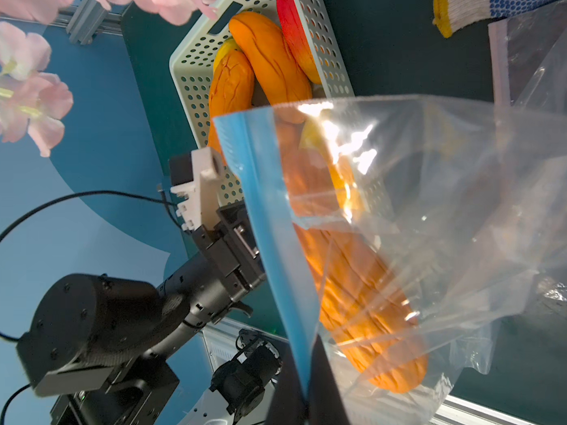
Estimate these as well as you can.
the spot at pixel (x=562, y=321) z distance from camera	27.3 cm
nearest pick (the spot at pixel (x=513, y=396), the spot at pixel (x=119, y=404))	the spot at pixel (x=119, y=404)
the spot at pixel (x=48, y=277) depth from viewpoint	60.5 cm
